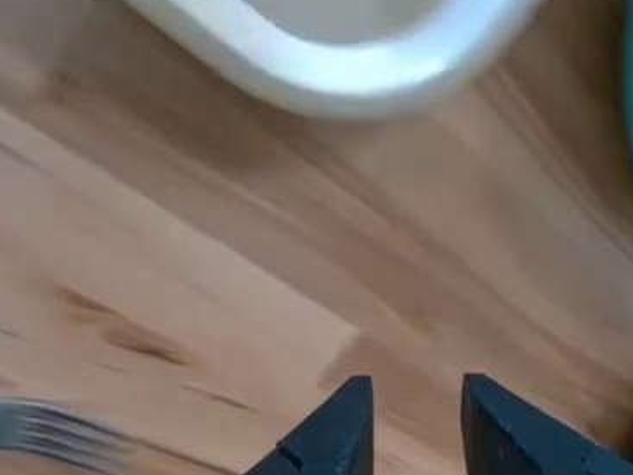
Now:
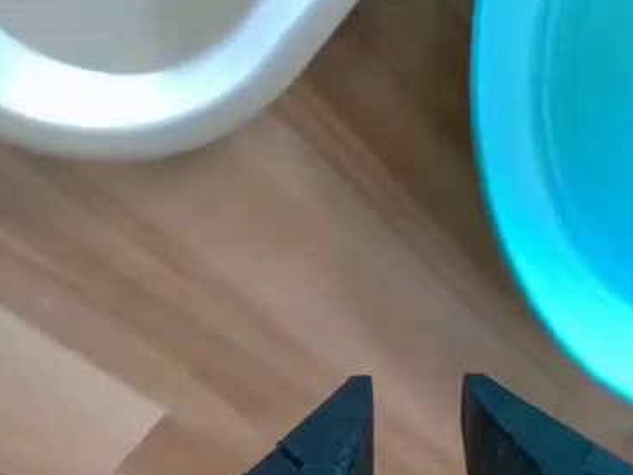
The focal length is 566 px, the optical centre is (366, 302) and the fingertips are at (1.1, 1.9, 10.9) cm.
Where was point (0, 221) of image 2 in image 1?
[241, 179]
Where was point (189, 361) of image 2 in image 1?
[379, 287]
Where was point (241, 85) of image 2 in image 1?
[451, 65]
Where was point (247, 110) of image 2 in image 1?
[455, 85]
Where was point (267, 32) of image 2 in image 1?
[469, 20]
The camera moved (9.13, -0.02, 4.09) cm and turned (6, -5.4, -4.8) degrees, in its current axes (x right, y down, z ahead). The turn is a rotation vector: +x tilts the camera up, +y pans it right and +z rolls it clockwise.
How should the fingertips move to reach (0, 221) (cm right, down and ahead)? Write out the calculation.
Same point in image 1: (241, 179)
Lens distortion: small
Without the rotation = (241, 179) rotated by (-6, 5.4, 4.8) degrees = (306, 234)
Shift in x = 306 - 0 = 306 px
Pixels from centre = 306 - 366 = -60 px
Depth = (focal length · move right - pixels from centre · move ahead) / shift = (566 · 9.13 - (-60) · 4.09) / 306 = (5167.58 - (-245.4)) / 306 = 5412.98 / 306 = 17.7 cm
Right of the camera ≈ -11.6 cm
Down from the camera ≈ -2.6 cm
From the fingertips = (right, down, depth) - fingertips = (-11.6, -2.6, 17.7) - (1.1, 1.9, 10.9) = (-12.7, -4.5, 6.8) cm
If I closed now, would that point be between the fingertips? no
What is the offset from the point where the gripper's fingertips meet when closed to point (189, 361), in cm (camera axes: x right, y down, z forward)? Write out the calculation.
Same point in image 1: (379, 287)
Lens distortion: small
Without the rotation = (379, 287) rotated by (-6, 5.4, 4.8) degrees = (431, 350)
Shift in x = 431 - 189 = 242 px
Pixels from centre = 431 - 366 = 65 px
Depth = (focal length · move right - pixels from centre · move ahead) / shift = (566 · 9.13 - 65 · 4.09) / 242 = (5167.58 - 265.85) / 242 = 4901.73 / 242 = 20.3 cm
Right of the camera = (x - centre x) · depth / focal length = (189 - 366) · 20.3 / 566 = -6.3 cm
Down from the camera = (y - centre y) · depth / focal length = (361 - 302) · 20.3 / 566 = 2.1 cm
From the fingertips = (right, down, depth) - fingertips = (-6.3, 2.1, 20.3) - (1.1, 1.9, 10.9) = (-7.4, 0.2, 9.4) cm
If I closed now, would that point be between the fingertips? no
